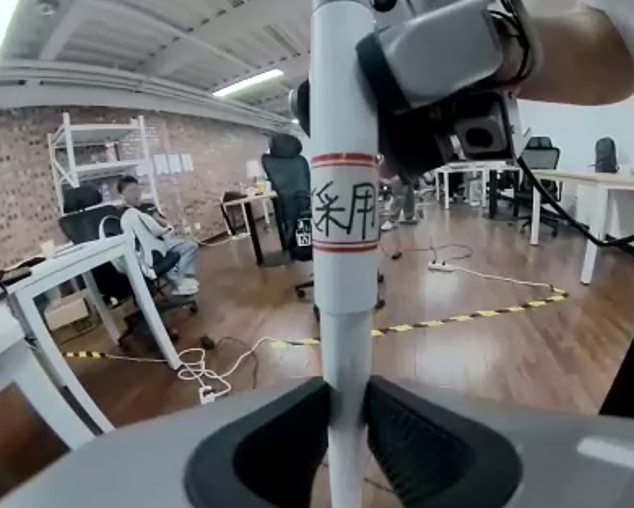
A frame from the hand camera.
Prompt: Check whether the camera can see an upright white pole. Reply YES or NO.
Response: YES.

